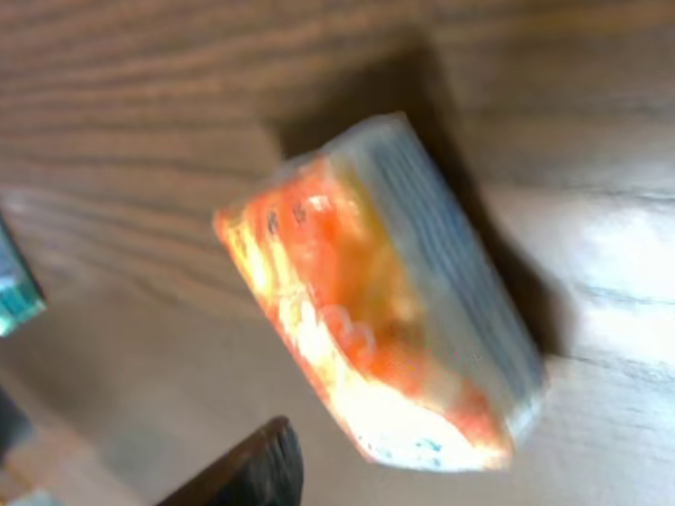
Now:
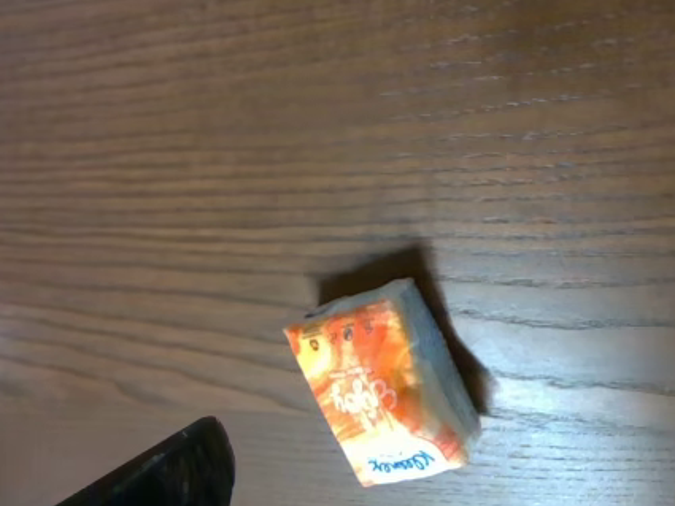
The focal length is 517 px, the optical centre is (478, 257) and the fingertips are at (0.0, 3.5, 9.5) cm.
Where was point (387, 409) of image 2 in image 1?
[355, 356]
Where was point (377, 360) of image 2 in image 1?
[325, 272]
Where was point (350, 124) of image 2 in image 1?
out of view
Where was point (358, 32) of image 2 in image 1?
out of view
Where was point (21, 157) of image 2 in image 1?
out of view
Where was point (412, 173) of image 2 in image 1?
out of view
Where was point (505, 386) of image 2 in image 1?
[598, 311]
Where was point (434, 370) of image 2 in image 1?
[452, 286]
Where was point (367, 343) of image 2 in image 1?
[303, 240]
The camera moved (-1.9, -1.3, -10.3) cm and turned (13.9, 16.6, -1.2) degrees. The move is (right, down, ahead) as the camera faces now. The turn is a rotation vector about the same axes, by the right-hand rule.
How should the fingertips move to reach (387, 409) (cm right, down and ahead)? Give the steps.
Match in image 1: (355, 356)
Lens distortion: small
Without the rotation = (355, 356) rotated by (-13.9, -16.6, 1.2) degrees = (155, 514)
Disparity in x = 155 - 387 = -232 px
Pixels from centre = 155 - 478 = -323 px
Depth = (focal length × move right - pixels from centre × move ahead) / disparity = (517 × (-1.9) - (-323) × (-10.3)) / (-232) = (-982.3 - 3326.9) / (-232) = -4309.2 / (-232) = 18.6 cm
Right of the camera = (x - centre x) × depth / focal length = (387 - 478) × 18.6 / 517 = -3.3 cm
Down from the camera = (y - centre y) × depth / focal length = (409 - 257) × 18.6 / 517 = 5.5 cm
From the fingertips = (right, down, depth) - fingertips = (-3.3, 5.5, 18.6) - (0.0, 3.5, 9.5) = (-3.3, 2.0, 9.1) cm
If I closed now, would that point be between the fingertips? no
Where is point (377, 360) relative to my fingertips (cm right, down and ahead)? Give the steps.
Match in image 1: (325, 272)
Lens distortion: small
Without the rotation = (325, 272) rotated by (-13.9, -16.6, 1.2) degrees = (128, 408)
Disparity in x = 128 - 377 = -249 px
Pixels from centre = 128 - 478 = -350 px
Depth = (focal length × move right - pixels from centre × move ahead) / disparity = (517 × (-1.9) - (-350) × (-10.3)) / (-249) = (-982.3 - 3605) / (-249) = -4587.3 / (-249) = 18.4 cm
Right of the camera = (x - centre x) × depth / focal length = (377 - 478) × 18.4 / 517 = -3.6 cm
Down from the camera = (y - centre y) × depth / focal length = (360 - 257) × 18.4 / 517 = 3.7 cm
From the fingertips = (right, down, depth) - fingertips = (-3.6, 3.7, 18.4) - (0.0, 3.5, 9.5) = (-3.6, 0.2, 8.9) cm
If I closed now, would that point be between the fingertips? no
